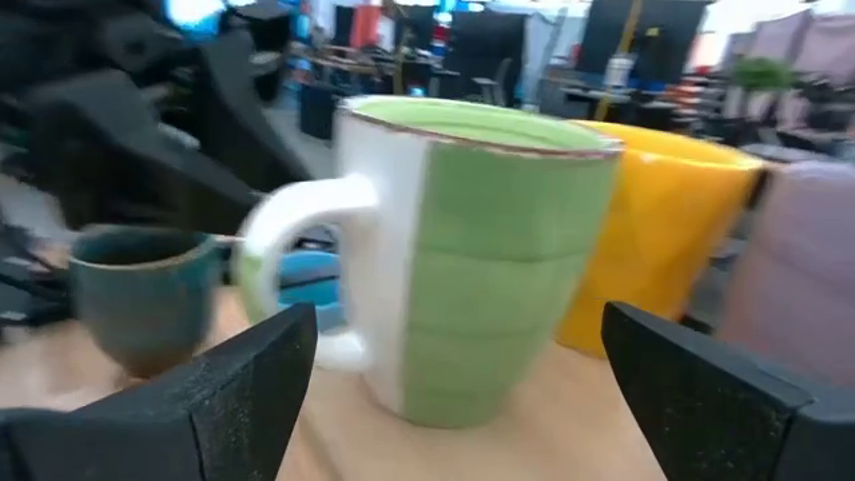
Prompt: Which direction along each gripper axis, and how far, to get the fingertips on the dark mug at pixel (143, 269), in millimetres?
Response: Measured from the fingertips in gripper coordinates, the dark mug at pixel (143, 269) lies 204 mm left, 65 mm down and 175 mm forward.

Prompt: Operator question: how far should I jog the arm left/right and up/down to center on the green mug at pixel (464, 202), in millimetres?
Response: Just 1 mm left and 29 mm up.

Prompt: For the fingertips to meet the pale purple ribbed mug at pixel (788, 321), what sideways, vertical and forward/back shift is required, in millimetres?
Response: Shift 102 mm right, 14 mm down and 21 mm forward.

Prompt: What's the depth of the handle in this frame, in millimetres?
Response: It's roughly 112 mm from the lens.

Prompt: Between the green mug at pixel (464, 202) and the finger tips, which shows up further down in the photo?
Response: The finger tips are further down in the photo.

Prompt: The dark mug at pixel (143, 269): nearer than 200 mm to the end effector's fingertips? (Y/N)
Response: N

